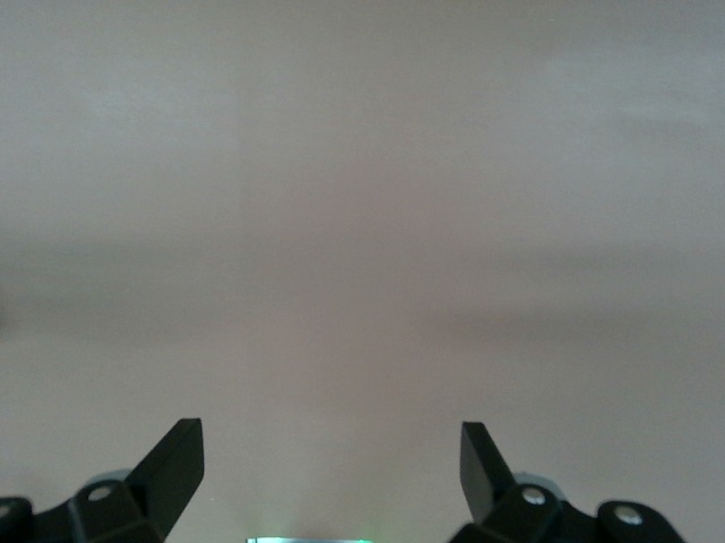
How far apart are pixel x=545, y=285 and pixel x=264, y=33 in real space, point to point? Tell me briefly.
Answer:
About 0.453 meters apart.
In this picture, how far from the camera is pixel x=545, y=285? Tell me briefly.
Answer:
0.562 meters, roughly.
What is the distance between the camera and pixel x=313, y=53? Tell me briefly.
Answer:
About 0.493 meters from the camera.
Estimate the distance that separates pixel x=344, y=41 and pixel x=313, y=53. Answer in a sentence.
Answer:
The distance is about 0.038 meters.
